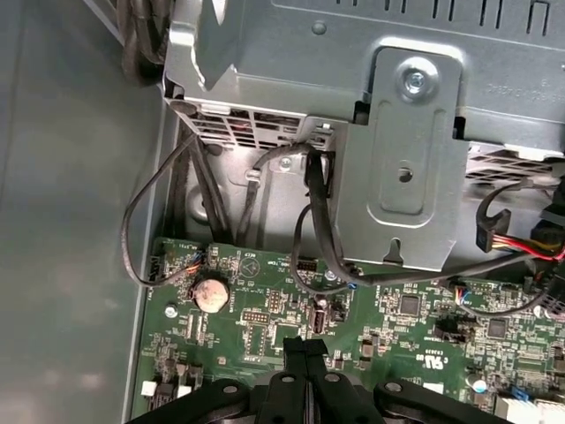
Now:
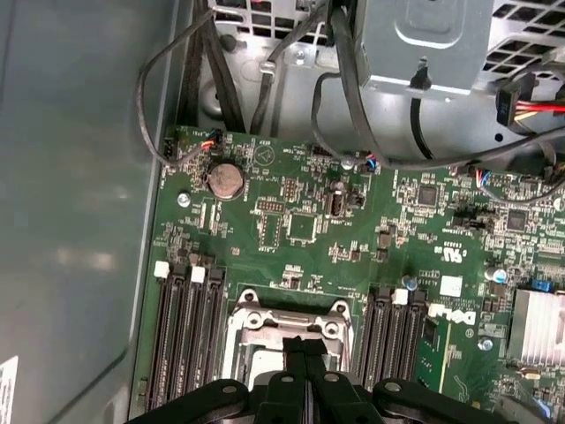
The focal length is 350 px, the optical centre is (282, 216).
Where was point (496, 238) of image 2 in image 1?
[477, 345]
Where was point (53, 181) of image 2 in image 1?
[34, 381]
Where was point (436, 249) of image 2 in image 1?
[418, 357]
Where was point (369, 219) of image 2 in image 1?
[352, 328]
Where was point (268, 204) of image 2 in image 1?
[254, 315]
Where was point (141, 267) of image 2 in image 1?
[129, 380]
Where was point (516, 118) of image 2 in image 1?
[494, 246]
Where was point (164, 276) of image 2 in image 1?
[151, 393]
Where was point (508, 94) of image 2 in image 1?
[484, 231]
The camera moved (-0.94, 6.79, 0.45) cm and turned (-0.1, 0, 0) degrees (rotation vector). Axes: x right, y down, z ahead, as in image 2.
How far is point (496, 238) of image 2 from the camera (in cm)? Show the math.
Match in image 1: (477, 345)
Lens distortion: small
Corrected for the turn = (477, 345) rotated by (0.1, 0, 0) degrees = (477, 344)
Parallax in y = 344 - 238 = 106 px
Pixels from centre = 344 - 216 = 128 px
Depth = (focal length * move down - pixels from centre * move ahead) / parallax = (350 * 6.79 - 128 * 0.45) / 106 = (2376.5 - 57.6) / 106 = 2318.9 / 106 = 21.9 cm
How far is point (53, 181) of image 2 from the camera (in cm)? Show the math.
Match in image 1: (34, 381)
Lens distortion: small
Corrected for the turn = (34, 381) rotated by (0.1, 0, 0) degrees = (34, 380)
Parallax in y = 380 - 181 = 199 px
Pixels from centre = 380 - 216 = 164 px
Depth = (focal length * move down - pixels from centre * move ahead) / parallax = (350 * 6.79 - 164 * 0.45) / 199 = (2376.5 - 73.8) / 199 = 2302.7 / 199 = 11.6 cm
